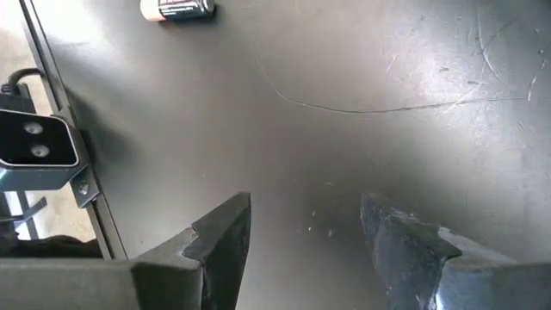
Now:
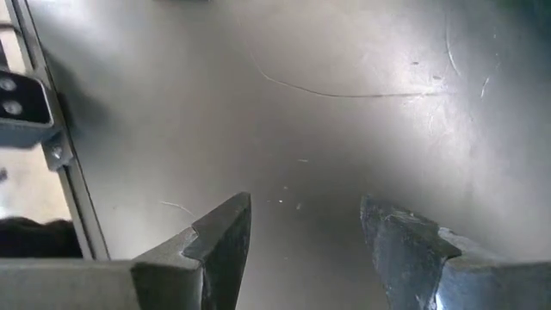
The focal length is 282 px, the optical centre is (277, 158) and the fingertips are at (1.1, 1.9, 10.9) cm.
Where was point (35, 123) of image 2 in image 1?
[61, 165]
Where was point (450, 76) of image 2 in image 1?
[488, 79]
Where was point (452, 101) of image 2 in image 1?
[493, 107]
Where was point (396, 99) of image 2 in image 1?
[428, 110]
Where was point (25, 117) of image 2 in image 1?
[51, 160]
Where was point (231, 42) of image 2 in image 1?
[246, 63]
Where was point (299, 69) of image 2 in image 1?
[317, 87]
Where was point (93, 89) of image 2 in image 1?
[115, 124]
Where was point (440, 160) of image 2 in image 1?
[486, 174]
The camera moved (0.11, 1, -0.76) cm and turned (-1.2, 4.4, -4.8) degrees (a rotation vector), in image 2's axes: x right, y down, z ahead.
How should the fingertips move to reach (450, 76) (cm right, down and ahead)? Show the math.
Same point in image 1: (488, 79)
Lens distortion: small
Corrected for the turn = (488, 79) rotated by (1.2, -4.4, 4.8) degrees = (463, 93)
Disparity in y = 93 − 76 = 17 px
Pixels from centre = 93 − 158 = -65 px
Depth = (focal length × move down − pixels from centre × move ahead) / disparity = (282 × 1 − (-65) × (-0.76)) / 17 = (282 − 49.4) / 17 = 232.6 / 17 = 13.7 cm
Right of the camera = (x − centre x) × depth / focal length = (450 − 277) × 13.7 / 282 = 8.4 cm
Down from the camera = (y − centre y) × depth / focal length = (76 − 158) × 13.7 / 282 = -4.0 cm
From the fingertips = (right, down, depth) − fingertips = (8.4, -4.0, 13.7) − (1.1, 1.9, 10.9) = (7.3, -5.9, 2.8) cm
Between the fingers? no
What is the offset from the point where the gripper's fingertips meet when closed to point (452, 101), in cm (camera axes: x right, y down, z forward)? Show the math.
Same point in image 1: (493, 107)
Lens distortion: small
Corrected for the turn = (493, 107) rotated by (1.2, -4.4, 4.8) degrees = (465, 120)
Disparity in y = 120 − 101 = 19 px
Pixels from centre = 120 − 158 = -38 px
Depth = (focal length × move down − pixels from centre × move ahead) / disparity = (282 × 1 − (-38) × (-0.76)) / 19 = (282 − 28.88) / 19 = 253.12 / 19 = 13.3 cm
Right of the camera = (x − centre x) × depth / focal length = (452 − 277) × 13.3 / 282 = 8.3 cm
Down from the camera = (y − centre y) × depth / focal length = (101 − 158) × 13.3 / 282 = -2.7 cm
From the fingertips = (right, down, depth) − fingertips = (8.3, -2.7, 13.3) − (1.1, 1.9, 10.9) = (7.2, -4.6, 2.4) cm
Between the fingers? no
